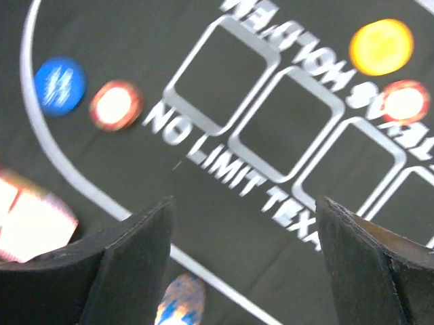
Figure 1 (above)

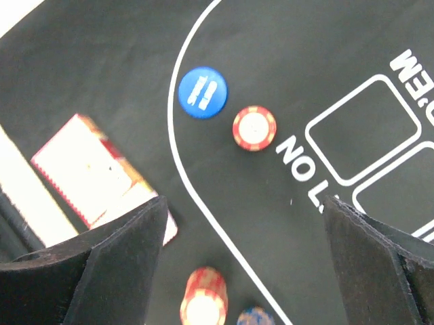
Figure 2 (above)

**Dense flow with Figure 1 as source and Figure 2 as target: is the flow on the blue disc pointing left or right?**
right

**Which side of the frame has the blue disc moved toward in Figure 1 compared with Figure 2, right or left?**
left

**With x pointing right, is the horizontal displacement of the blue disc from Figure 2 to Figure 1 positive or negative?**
negative

